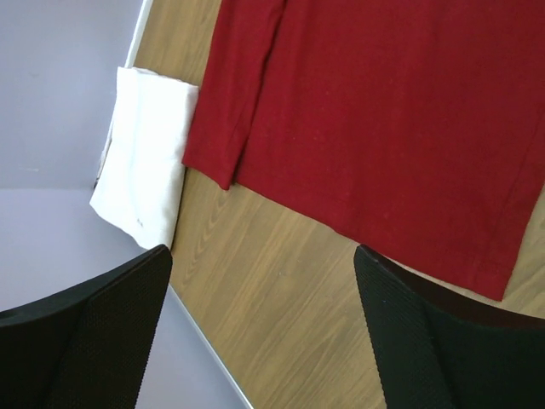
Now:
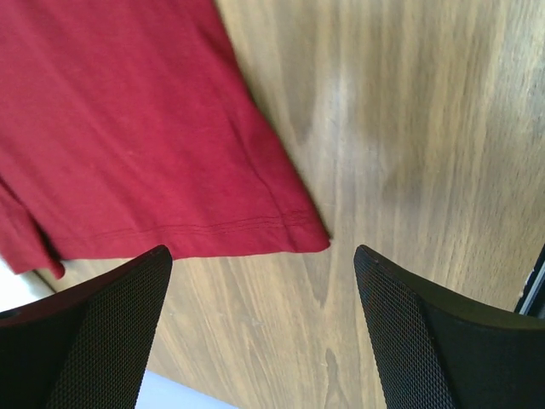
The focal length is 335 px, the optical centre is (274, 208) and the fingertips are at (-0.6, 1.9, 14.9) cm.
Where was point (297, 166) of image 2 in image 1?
[525, 238]
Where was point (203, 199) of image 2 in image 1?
[425, 215]
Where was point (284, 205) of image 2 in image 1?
[491, 255]
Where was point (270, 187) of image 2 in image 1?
[493, 238]
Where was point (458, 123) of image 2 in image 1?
out of view
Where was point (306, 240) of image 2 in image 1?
[487, 287]
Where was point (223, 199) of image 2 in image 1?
[443, 224]
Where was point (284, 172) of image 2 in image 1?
[515, 236]
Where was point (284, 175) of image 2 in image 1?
[512, 238]
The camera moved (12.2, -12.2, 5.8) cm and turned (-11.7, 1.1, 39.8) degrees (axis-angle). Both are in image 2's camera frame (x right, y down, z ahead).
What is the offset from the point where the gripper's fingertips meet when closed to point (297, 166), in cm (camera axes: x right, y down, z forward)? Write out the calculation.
Same point in image 1: (525, 238)
Lens distortion: small
With the camera's turn undone = (525, 238) rotated by (11.7, -1.1, -39.8) degrees = (465, 2)
Shift in x = 465 - 297 = 168 px
Pixels from centre = 465 - 274 = 191 px
Depth = (focal length * move right - pixels from centre * move ahead) / shift = (335 * 12.2 - 191 * 5.8) / 168 = (4087 - 1107.8) / 168 = 2979.2 / 168 = 17.7 cm
Right of the camera = (x - centre x) * depth / focal length = (297 - 274) * 17.7 / 335 = 1.2 cm
Down from the camera = (y - centre y) * depth / focal length = (166 - 208) * 17.7 / 335 = -2.2 cm
From the fingertips = (right, down, depth) - fingertips = (1.2, -2.2, 17.7) - (-0.6, 1.9, 14.9) = (1.8, -4.1, 2.8) cm
Between the fingers? no
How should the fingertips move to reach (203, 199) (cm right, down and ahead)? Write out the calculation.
Same point in image 1: (425, 215)
Lens distortion: small
With the camera's turn undone = (425, 215) rotated by (11.7, -1.1, -39.8) degrees = (370, 50)
Shift in x = 370 - 203 = 167 px
Pixels from centre = 370 - 274 = 96 px
Depth = (focal length * move right - pixels from centre * move ahead) / shift = (335 * 12.2 - 96 * 5.8) / 167 = (4087 - 556.8) / 167 = 3530.2 / 167 = 21.1 cm
Right of the camera = (x - centre x) * depth / focal length = (203 - 274) * 21.1 / 335 = -4.5 cm
Down from the camera = (y - centre y) * depth / focal length = (199 - 208) * 21.1 / 335 = -0.6 cm
From the fingertips = (right, down, depth) - fingertips = (-4.5, -0.6, 21.1) - (-0.6, 1.9, 14.9) = (-3.9, -2.5, 6.2) cm
Between the fingers? no
